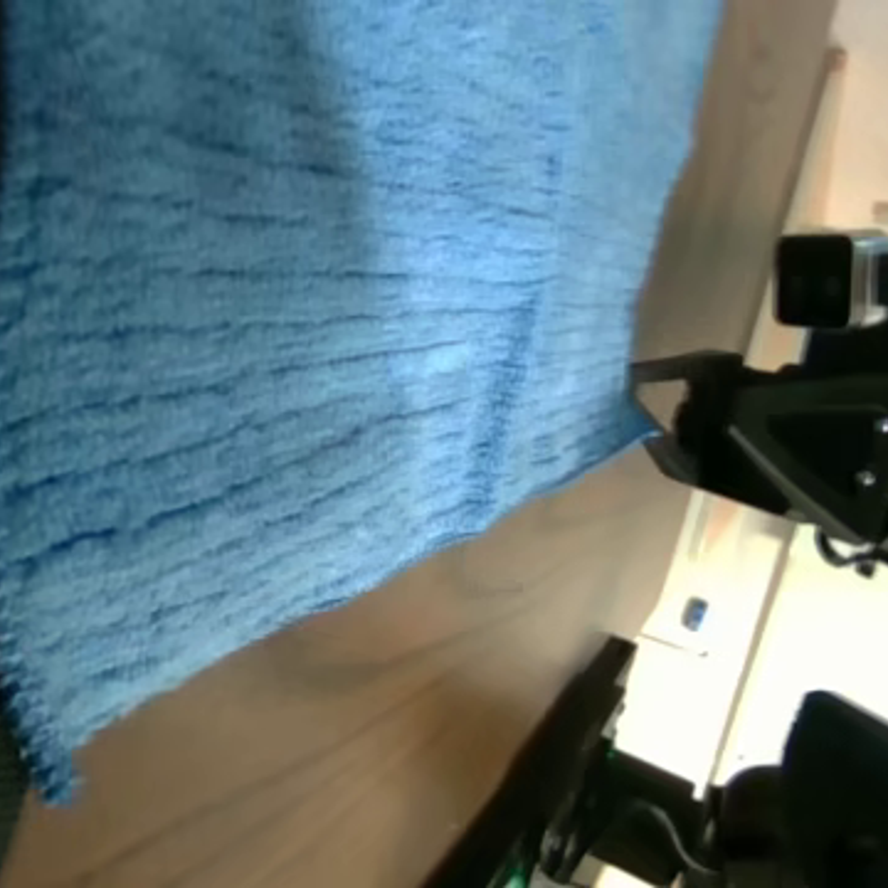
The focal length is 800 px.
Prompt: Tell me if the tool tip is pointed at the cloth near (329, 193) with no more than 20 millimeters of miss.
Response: no

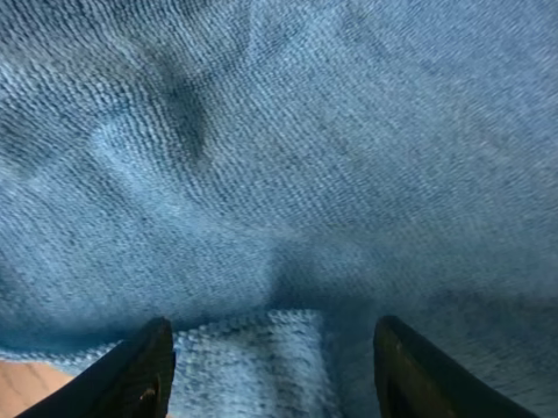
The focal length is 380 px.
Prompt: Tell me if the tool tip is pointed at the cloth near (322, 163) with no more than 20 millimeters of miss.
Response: no

